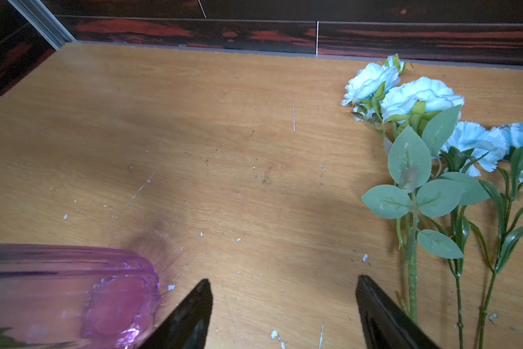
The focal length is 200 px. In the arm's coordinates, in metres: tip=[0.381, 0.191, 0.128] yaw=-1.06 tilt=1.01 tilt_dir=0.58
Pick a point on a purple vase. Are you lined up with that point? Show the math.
Purple vase: at (46, 276)
Going straight down, the gripper lands at: (292, 296)
Error right in the image ~ -0.166 m
Error up in the image ~ 0.007 m
Image right, in the arm's axes = (cos(yaw), sin(yaw)) = (cos(-1.06), sin(-1.06)) = (0.489, -0.872)
Image up, in the arm's axes = (-sin(yaw), cos(yaw)) = (0.872, 0.489)
Move = error right * image right + error up * image up = -0.166 * (0.489, -0.872) + 0.007 * (0.872, 0.489) = (-0.075, 0.148) m
Target = tip + move = (0.381, 0.191) + (-0.075, 0.148) = (0.306, 0.339) m
Length of the move = sqrt((-0.075)**2 + 0.148**2) = 0.166 m
Lined up (within 0.02 m)? 0.166 >= 0.02, so no
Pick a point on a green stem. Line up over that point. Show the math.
Green stem: at (487, 299)
Going straight down, the gripper lands at: (292, 296)
Error right in the image ~ 0.175 m
Error up in the image ~ -0.002 m
Image right, in the arm's axes = (cos(yaw), sin(yaw)) = (cos(-1.06), sin(-1.06)) = (0.489, -0.872)
Image up, in the arm's axes = (-sin(yaw), cos(yaw)) = (0.872, 0.489)
Move = error right * image right + error up * image up = 0.175 * (0.489, -0.872) + (-0.002) * (0.872, 0.489) = (0.084, -0.154) m
Target = tip + move = (0.381, 0.191) + (0.084, -0.154) = (0.465, 0.037) m
Length of the move = sqrt(0.084**2 + (-0.154)**2) = 0.175 m
Lined up to begin with (within 0.02 m)? 0.175 >= 0.02, so no
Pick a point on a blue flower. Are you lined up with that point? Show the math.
Blue flower: at (471, 136)
Going straight down, the gripper lands at: (292, 296)
Error right in the image ~ 0.199 m
Error up in the image ~ 0.141 m
Image right, in the arm's axes = (cos(yaw), sin(yaw)) = (cos(-1.06), sin(-1.06)) = (0.489, -0.872)
Image up, in the arm's axes = (-sin(yaw), cos(yaw)) = (0.872, 0.489)
Move = error right * image right + error up * image up = 0.199 * (0.489, -0.872) + 0.141 * (0.872, 0.489) = (0.220, -0.105) m
Target = tip + move = (0.381, 0.191) + (0.220, -0.105) = (0.601, 0.086) m
Length of the move = sqrt(0.220**2 + (-0.105)**2) = 0.244 m
Lined up (within 0.02 m)? 0.244 >= 0.02, so no
